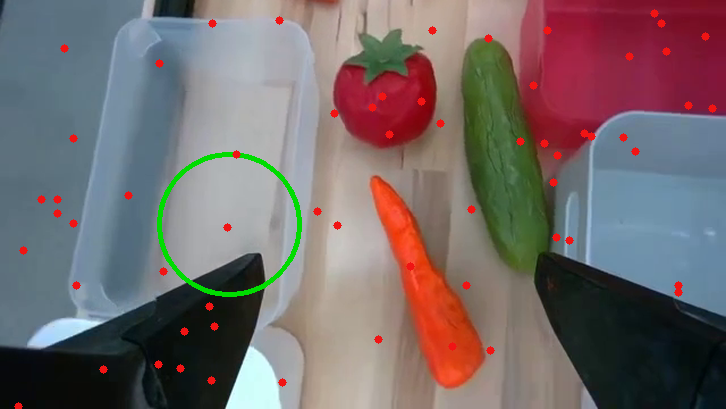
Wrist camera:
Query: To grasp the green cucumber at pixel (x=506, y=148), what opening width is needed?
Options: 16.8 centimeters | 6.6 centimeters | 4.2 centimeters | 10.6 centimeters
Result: 4.2 centimeters
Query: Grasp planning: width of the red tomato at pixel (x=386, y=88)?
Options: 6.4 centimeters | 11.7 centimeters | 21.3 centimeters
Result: 6.4 centimeters
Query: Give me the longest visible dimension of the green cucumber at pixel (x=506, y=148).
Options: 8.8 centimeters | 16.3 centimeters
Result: 16.3 centimeters
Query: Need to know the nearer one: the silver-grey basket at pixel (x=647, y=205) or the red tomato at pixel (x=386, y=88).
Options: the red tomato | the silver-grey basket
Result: the red tomato
